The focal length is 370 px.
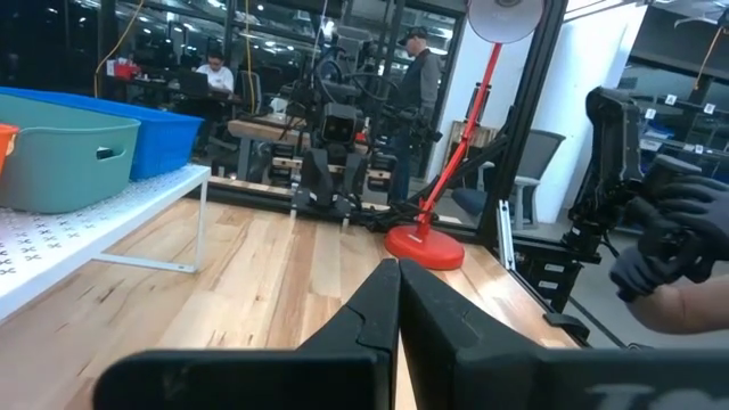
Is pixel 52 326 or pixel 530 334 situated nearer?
pixel 52 326

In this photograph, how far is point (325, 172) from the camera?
0.505 m

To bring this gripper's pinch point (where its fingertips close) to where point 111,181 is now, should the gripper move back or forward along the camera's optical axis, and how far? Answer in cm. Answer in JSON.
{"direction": "forward", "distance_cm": 17.5}

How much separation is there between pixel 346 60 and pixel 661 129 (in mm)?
5201

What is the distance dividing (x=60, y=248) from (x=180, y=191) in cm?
15.7

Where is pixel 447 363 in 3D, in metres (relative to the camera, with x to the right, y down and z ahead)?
(0.014, 0.027, 0.064)

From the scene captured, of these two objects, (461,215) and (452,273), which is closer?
(452,273)

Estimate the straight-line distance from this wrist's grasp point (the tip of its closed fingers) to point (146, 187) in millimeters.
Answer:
315

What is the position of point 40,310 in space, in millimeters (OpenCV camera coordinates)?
(-316, 98, 353)

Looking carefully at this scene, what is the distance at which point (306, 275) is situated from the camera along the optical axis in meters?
0.529

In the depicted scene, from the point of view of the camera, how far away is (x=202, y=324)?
0.382 metres

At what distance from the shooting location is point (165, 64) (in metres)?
3.988

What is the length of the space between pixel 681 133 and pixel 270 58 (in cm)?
488.6

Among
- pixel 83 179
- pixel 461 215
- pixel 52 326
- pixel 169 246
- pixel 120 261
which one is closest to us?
pixel 83 179

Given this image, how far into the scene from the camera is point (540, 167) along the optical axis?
116.04 inches

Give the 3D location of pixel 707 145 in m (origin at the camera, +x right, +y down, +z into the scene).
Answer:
(4.062, -0.761, 4.345)

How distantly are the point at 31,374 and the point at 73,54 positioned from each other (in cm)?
483.5

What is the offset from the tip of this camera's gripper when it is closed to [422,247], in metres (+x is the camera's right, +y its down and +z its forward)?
(0.088, 0.050, 0.546)

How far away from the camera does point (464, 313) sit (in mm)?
71

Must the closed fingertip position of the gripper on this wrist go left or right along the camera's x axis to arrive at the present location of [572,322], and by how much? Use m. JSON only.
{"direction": "right", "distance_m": 0.288}

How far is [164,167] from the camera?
1.238ft

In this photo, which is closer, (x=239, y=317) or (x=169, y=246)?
(x=239, y=317)

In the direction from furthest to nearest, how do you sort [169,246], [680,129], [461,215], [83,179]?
1. [680,129]
2. [461,215]
3. [169,246]
4. [83,179]

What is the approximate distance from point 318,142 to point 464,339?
0.497 m

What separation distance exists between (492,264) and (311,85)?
0.472 meters

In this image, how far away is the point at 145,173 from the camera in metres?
0.345

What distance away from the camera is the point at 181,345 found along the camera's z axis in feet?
1.136
